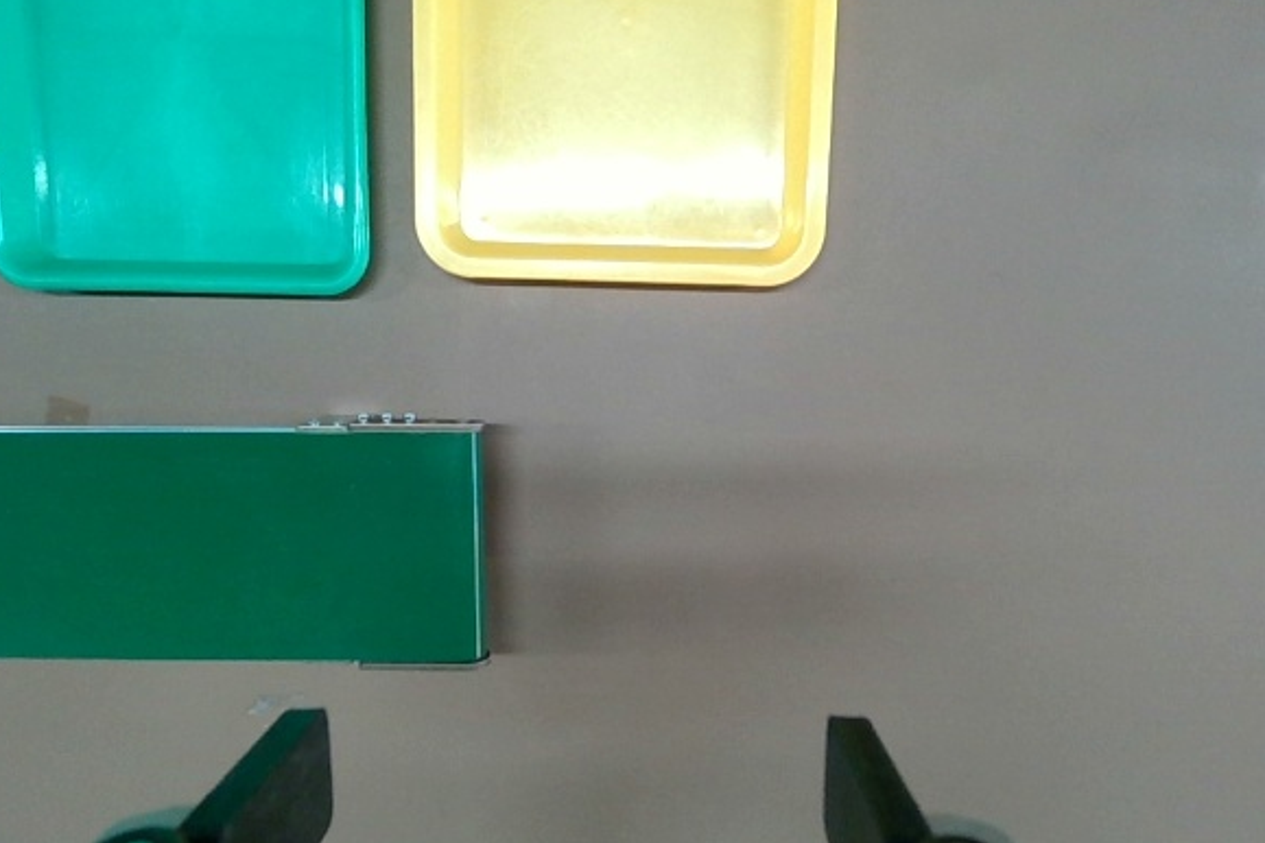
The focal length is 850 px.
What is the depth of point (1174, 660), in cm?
61.2
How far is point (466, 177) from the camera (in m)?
0.56
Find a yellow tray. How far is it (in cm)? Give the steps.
Pixel: (623, 55)
Opposite edges: (416, 93), (831, 93)
Size in the image = 831 - 416 = 415 px
Actual size ≈ 26.4 cm
Depth = focal length * actual size / size in the image = 850 * 26.4 / 415 = 54.1 cm
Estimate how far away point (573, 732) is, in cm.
62.2
